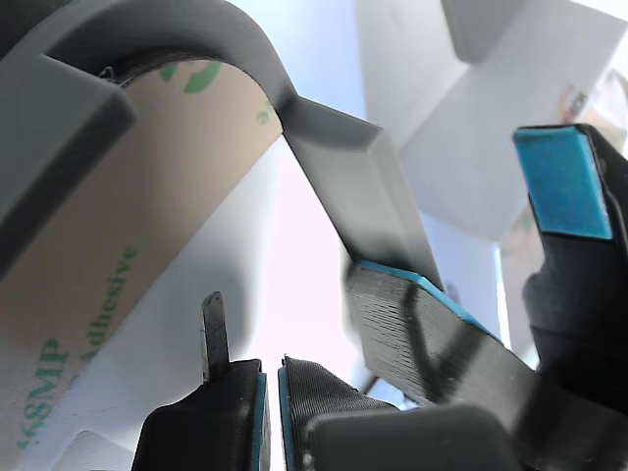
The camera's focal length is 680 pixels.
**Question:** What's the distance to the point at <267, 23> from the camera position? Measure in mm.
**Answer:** Somewhere near 235 millimeters.

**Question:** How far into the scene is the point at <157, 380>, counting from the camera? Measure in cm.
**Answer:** About 12.1 centimeters from the camera.

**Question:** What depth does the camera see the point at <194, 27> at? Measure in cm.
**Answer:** That's 10.0 centimeters.

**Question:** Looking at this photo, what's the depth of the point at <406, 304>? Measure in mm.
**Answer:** 133 millimeters, roughly.

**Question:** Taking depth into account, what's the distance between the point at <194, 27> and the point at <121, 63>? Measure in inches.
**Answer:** ~0.6 inches

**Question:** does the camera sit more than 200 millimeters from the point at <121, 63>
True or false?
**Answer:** False.

